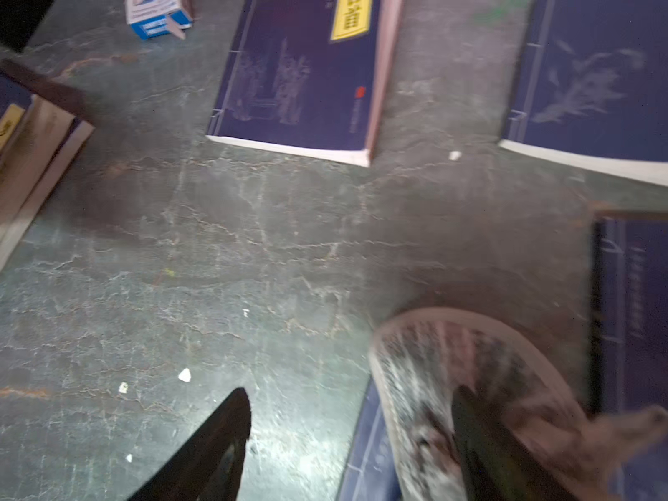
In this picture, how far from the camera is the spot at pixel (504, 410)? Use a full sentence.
As far as I can tell, the spot at pixel (504, 410) is 5.1 inches from the camera.

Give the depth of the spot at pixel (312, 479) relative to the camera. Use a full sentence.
The distance between the lens and the spot at pixel (312, 479) is 7.2 inches.

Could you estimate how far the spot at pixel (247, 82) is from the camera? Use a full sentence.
The distance between the lens and the spot at pixel (247, 82) is 8.9 inches.

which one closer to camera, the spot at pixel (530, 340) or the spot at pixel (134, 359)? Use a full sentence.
Out of the spot at pixel (530, 340) and the spot at pixel (134, 359), closest to the camera is the spot at pixel (530, 340).

